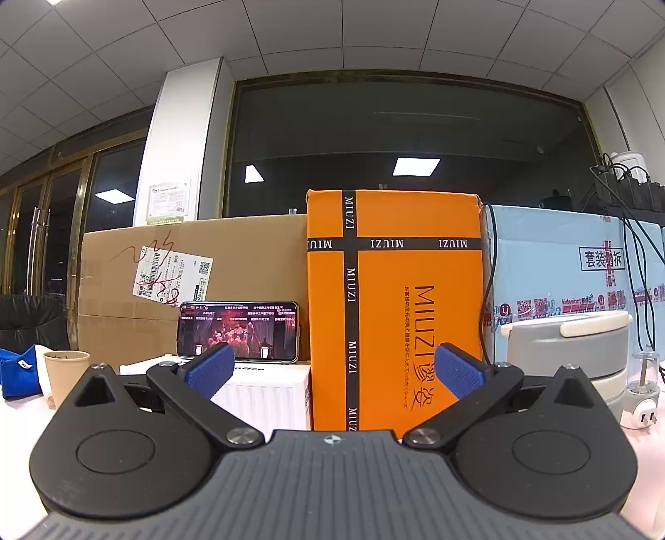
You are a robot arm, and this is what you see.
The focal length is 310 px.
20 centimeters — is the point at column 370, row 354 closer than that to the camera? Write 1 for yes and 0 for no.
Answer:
0
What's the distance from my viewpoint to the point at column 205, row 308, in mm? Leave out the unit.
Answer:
379
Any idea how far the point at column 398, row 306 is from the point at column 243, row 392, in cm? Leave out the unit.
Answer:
18.3
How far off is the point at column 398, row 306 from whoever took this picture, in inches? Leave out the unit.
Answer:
13.0
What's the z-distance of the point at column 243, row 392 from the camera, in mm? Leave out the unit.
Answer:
274
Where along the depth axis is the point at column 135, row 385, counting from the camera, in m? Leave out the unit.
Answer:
0.081
